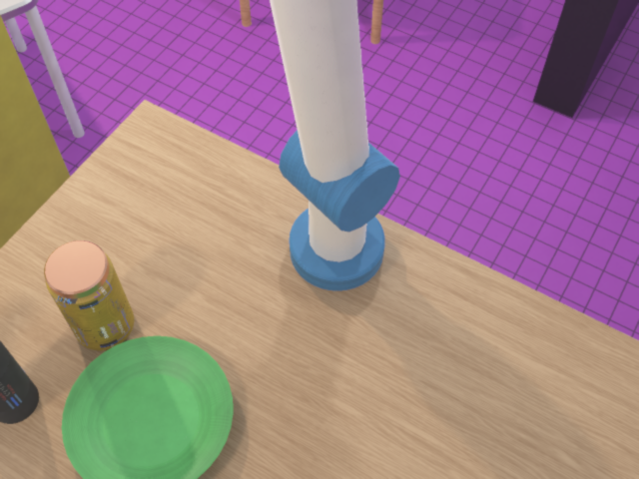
depth at the plate located at x=148, y=412: 1.00 meters
depth order the jar located at x=89, y=294 vs the surface at x=421, y=16 - farther: The surface at x=421, y=16
proximity winner the surface at x=511, y=117 vs the surface at x=45, y=310: The surface at x=45, y=310
measured depth of the surface at x=468, y=386: 1.02 meters
camera range to the surface at x=329, y=266: 1.07 meters
measured distance the plate located at x=148, y=412 to the jar located at x=89, y=294: 0.17 meters
